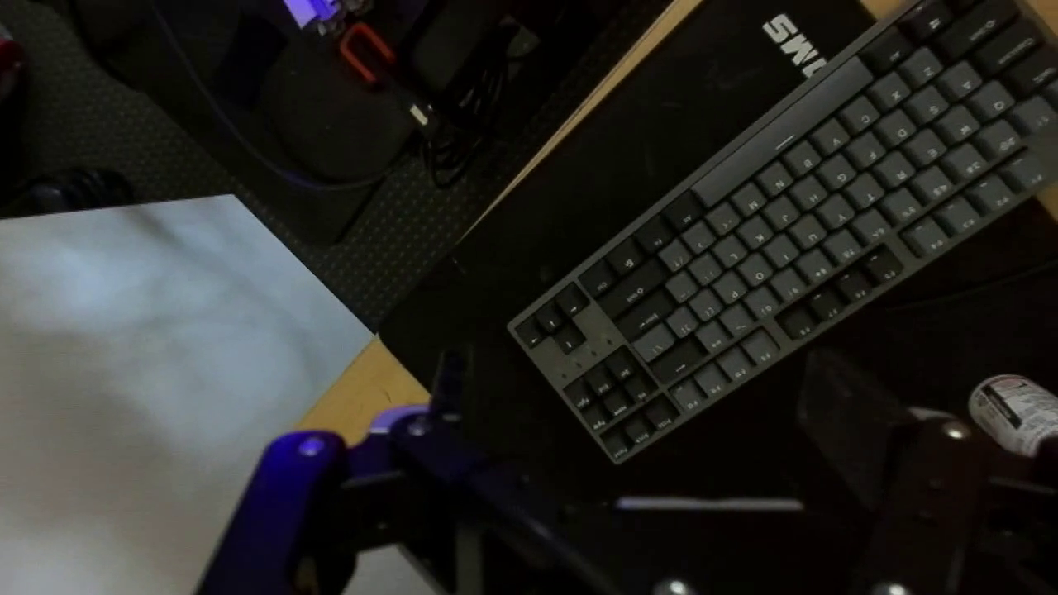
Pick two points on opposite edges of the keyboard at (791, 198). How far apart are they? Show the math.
Physical span ≈ 13.6 cm
Edge pixels: (746, 130), (863, 305)
Span in pixels = √((863 - 746)² + (305 - 130)²) = 211 px
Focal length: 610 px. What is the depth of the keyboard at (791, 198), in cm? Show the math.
Distance = focal length · physical span / span in pixels = 610 · 13.6 / 211 = 39.3 cm
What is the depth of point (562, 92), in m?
1.17
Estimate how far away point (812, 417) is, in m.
0.15
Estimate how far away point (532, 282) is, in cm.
45.8
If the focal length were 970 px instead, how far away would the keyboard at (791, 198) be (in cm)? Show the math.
Distance = focal length · physical span / span in pixels = 970 · 13.6 / 211 = 62.5 cm
